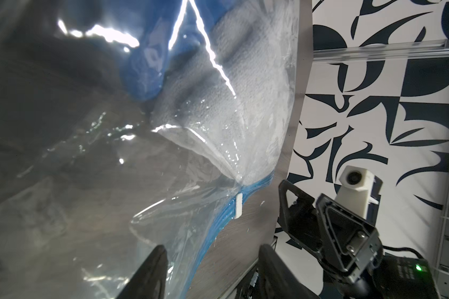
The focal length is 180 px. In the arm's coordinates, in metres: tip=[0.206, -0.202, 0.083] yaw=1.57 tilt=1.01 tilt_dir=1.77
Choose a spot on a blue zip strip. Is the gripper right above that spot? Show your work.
Blue zip strip: pixel (221, 219)
Where the gripper would land: (129, 212)
Gap right in the picture ~ 0.132 m
Gap up in the picture ~ -0.084 m
Picture right, in the arm's axes = (cos(yaw), sin(yaw)) = (cos(1.57), sin(1.57)) = (0.001, 1.000)
Picture up, in the arm's axes = (-sin(yaw), cos(yaw)) = (-1.000, 0.001)
Move = gap right * picture right + gap up * picture up = 0.132 * (0.001, 1.000) + (-0.084) * (-1.000, 0.001) = (0.084, 0.132) m
New position = tip + move = (0.206, -0.202) + (0.084, 0.132) = (0.290, -0.070) m
Distance to move = sqrt(0.084**2 + 0.132**2) = 0.156 m
Lined up (within 0.02 m)? 0.156 >= 0.02, so no
